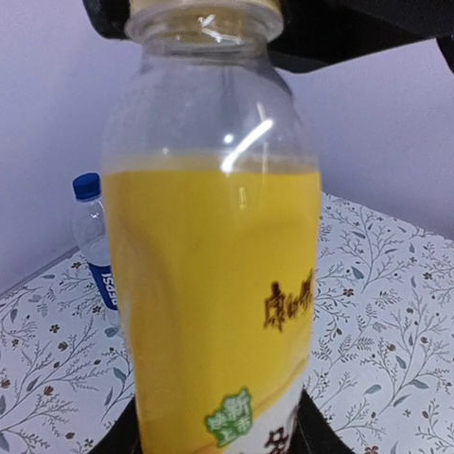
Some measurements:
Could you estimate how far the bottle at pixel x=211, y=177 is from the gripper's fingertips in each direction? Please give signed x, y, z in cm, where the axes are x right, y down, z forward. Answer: (-0.2, -5.8, -5.0)
